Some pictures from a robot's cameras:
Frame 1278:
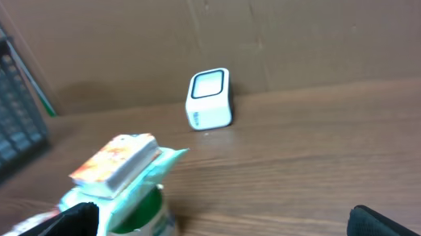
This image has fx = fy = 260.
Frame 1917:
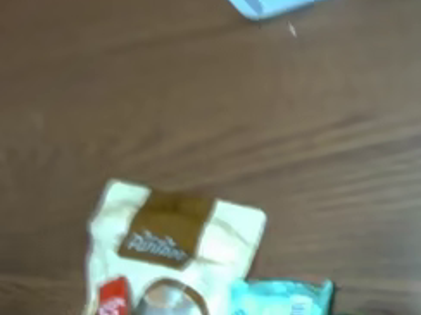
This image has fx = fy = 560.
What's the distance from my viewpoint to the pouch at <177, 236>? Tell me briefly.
Its depth is about 0.446 m.
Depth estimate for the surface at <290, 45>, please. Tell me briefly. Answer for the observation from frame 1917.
0.448 m from the camera.
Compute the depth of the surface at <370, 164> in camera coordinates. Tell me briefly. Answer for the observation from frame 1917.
Somewhere near 0.394 m.
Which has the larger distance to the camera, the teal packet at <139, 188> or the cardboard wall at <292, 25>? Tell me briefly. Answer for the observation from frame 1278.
The cardboard wall, it's more distant.
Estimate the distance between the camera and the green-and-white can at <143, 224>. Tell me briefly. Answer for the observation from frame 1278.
About 0.268 m.
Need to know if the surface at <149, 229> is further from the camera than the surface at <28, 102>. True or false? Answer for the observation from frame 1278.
False
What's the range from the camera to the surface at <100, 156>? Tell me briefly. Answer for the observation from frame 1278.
Its depth is about 0.281 m.
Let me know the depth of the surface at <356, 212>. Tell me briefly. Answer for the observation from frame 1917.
Estimated at 0.393 m.
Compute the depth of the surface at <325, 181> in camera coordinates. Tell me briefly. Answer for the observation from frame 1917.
It's roughly 0.410 m from the lens.
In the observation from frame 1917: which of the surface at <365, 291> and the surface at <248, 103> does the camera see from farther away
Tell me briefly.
The surface at <248, 103> lies farther out.
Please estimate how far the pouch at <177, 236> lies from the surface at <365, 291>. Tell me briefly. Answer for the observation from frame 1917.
It comes to 0.153 m.
